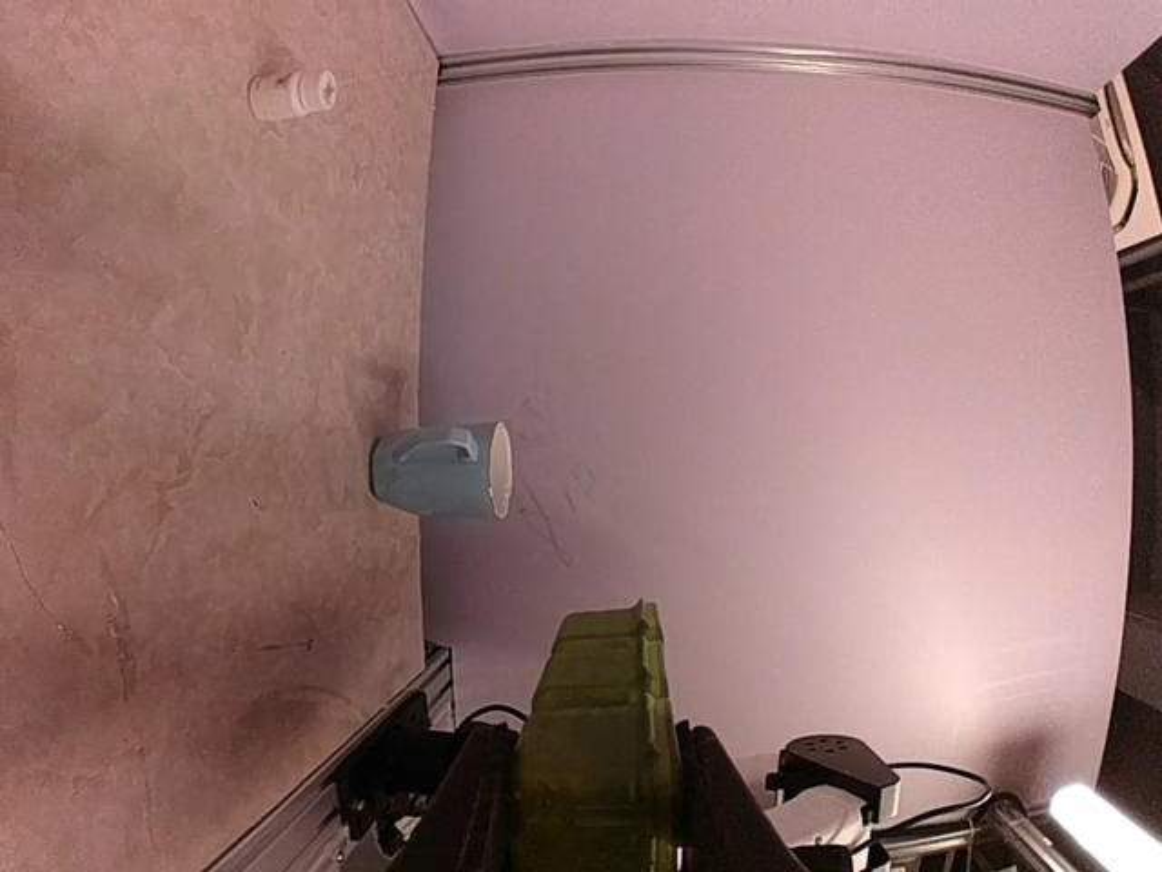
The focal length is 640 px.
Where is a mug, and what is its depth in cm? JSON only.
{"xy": [429, 471], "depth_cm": 51.3}
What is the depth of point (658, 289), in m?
0.723
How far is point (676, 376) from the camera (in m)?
0.719
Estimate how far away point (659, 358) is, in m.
0.721
